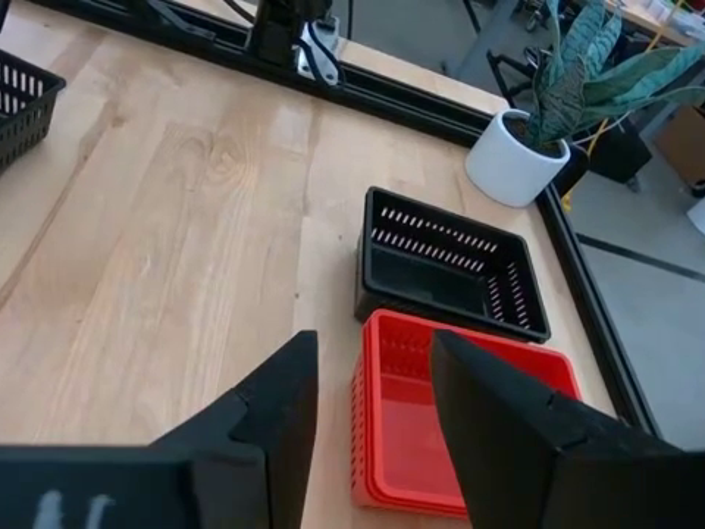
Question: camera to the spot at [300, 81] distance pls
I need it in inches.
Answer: 21.9

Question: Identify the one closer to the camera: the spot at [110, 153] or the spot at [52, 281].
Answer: spot at [52, 281]

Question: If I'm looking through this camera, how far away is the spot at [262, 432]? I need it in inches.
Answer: 2.4

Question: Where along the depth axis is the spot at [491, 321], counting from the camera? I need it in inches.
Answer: 13.9

